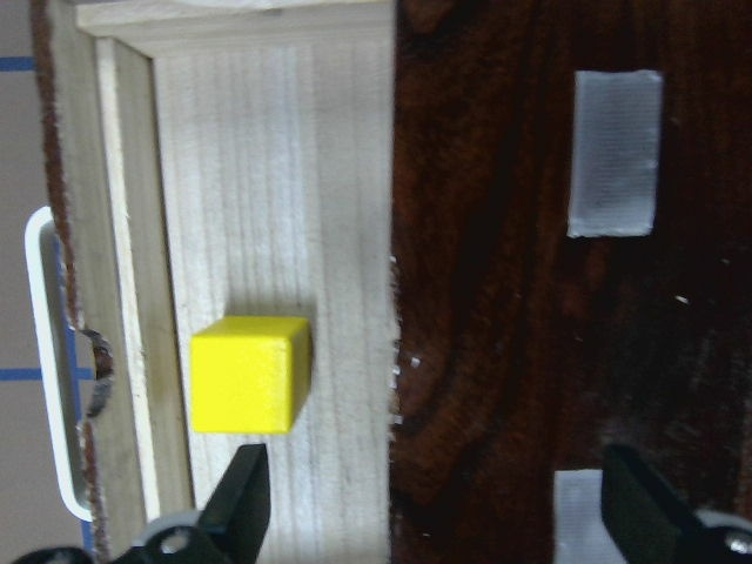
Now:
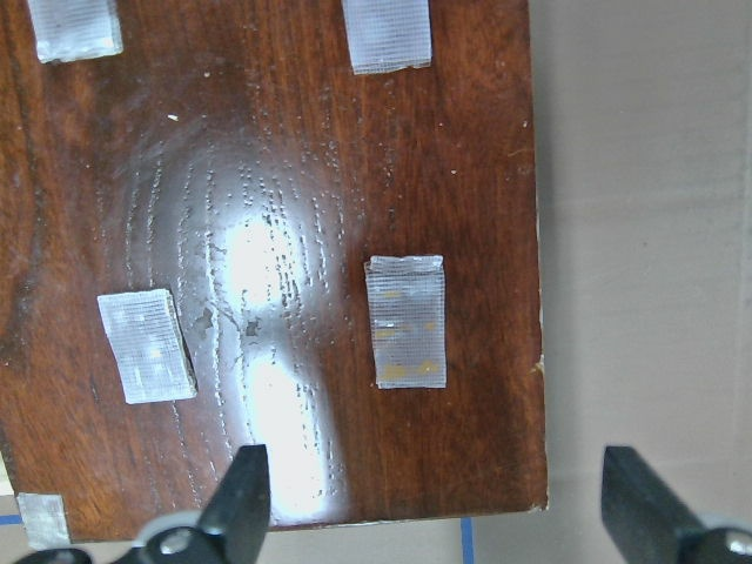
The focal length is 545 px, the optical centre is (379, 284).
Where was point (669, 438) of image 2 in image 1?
out of view
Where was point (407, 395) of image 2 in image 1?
out of view
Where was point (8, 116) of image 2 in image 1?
[509, 283]
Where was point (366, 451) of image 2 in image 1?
out of view
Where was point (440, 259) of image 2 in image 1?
out of view
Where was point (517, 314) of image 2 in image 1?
out of view
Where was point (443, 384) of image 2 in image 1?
out of view
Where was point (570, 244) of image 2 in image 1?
out of view
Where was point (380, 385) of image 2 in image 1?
out of view
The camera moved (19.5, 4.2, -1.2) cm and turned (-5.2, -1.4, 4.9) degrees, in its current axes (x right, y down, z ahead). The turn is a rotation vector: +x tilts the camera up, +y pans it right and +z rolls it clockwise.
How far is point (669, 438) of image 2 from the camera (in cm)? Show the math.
Match in image 1: out of view, so can't triangulate
Estimated depth ≈ 46.1 cm
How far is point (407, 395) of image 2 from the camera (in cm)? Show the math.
Match in image 1: out of view, so can't triangulate
Estimated depth ≈ 23.9 cm
